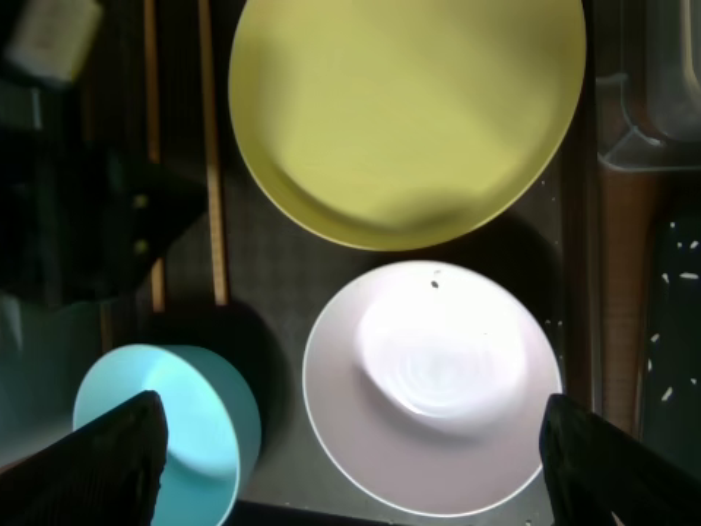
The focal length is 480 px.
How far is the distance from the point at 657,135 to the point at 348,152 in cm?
15.3

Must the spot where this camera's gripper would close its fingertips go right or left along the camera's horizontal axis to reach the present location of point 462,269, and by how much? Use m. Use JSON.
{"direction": "right", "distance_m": 0.050}

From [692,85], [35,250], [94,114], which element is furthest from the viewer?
[94,114]

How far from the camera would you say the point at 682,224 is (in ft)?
0.724

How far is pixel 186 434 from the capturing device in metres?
0.318

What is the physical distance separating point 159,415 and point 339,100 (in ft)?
0.712

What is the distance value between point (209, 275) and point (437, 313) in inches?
5.82

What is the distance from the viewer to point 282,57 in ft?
0.910

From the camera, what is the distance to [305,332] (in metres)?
0.287

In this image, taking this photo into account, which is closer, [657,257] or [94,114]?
[657,257]

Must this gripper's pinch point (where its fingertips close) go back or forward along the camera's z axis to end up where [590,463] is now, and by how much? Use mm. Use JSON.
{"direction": "back", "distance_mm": 19}

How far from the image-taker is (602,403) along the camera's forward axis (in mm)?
237

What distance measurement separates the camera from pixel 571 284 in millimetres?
238

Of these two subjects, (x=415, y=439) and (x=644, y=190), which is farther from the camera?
(x=415, y=439)

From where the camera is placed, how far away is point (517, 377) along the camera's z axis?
0.243m

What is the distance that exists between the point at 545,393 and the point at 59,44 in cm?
24.1

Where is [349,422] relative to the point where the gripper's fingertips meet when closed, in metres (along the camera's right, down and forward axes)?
(0.000, 0.051, 0.158)

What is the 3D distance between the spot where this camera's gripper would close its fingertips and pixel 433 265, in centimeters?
12.8

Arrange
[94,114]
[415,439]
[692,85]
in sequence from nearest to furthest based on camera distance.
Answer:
[692,85] → [415,439] → [94,114]

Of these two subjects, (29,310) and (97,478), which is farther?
(29,310)

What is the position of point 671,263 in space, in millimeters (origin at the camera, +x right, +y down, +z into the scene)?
(152, 0, 223)

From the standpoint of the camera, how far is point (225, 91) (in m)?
0.294

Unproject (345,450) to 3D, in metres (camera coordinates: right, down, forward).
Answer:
(-0.003, 0.095, 0.239)

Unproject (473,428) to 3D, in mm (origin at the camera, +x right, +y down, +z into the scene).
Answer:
(66, 88, 253)

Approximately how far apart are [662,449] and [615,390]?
3.4cm

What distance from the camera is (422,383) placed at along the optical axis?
263mm
